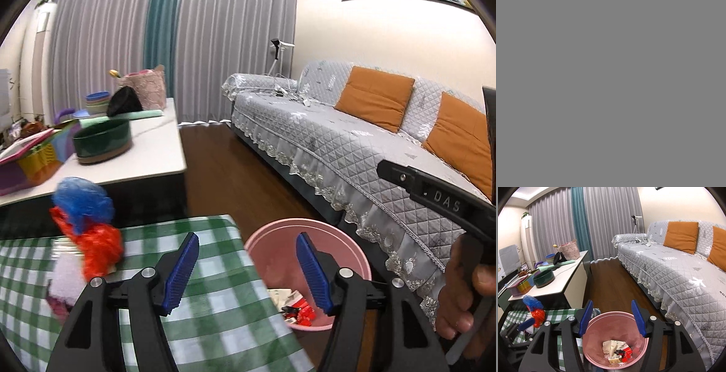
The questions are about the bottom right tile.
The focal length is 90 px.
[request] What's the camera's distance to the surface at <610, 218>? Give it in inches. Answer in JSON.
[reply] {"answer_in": 68.7}
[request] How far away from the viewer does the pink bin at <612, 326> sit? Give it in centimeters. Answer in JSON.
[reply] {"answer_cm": 38.6}
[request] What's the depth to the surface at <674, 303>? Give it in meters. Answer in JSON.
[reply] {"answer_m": 0.361}
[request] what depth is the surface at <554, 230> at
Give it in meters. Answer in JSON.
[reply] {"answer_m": 1.588}
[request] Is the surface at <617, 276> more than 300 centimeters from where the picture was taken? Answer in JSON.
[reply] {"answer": false}
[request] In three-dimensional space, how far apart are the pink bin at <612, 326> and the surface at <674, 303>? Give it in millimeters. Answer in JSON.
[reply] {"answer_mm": 341}
